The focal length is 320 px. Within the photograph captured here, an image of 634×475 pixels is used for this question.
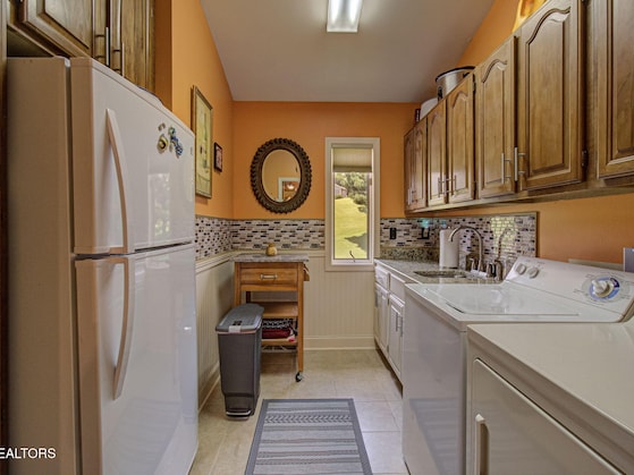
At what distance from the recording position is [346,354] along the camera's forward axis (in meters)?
3.19

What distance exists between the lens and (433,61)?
2847 mm

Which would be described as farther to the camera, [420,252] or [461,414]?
[420,252]

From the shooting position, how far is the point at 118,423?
93 centimetres

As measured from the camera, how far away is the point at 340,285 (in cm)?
334

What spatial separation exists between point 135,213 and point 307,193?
2408 mm

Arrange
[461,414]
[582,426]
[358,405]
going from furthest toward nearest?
[358,405] > [461,414] > [582,426]

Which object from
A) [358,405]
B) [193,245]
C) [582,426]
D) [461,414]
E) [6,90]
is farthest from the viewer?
[358,405]

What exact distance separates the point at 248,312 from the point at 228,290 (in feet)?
2.16

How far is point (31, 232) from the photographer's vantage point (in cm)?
85

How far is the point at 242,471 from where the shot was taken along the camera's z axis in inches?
66.3

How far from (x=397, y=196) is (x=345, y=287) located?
1.10 metres

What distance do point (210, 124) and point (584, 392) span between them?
256 cm

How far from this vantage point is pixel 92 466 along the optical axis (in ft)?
2.80

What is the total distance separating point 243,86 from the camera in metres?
3.13

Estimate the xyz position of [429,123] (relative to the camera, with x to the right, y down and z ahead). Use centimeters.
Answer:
(91, -93, 262)

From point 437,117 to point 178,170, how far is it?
1.95 metres

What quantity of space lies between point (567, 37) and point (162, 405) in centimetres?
201

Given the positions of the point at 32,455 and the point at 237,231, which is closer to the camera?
the point at 32,455

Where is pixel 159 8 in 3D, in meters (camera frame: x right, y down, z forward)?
(-0.88, -1.28, 1.81)

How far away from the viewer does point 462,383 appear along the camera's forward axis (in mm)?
1068

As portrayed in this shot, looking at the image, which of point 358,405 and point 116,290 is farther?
point 358,405

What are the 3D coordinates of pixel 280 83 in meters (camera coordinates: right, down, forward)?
(-0.35, -1.48, 3.09)
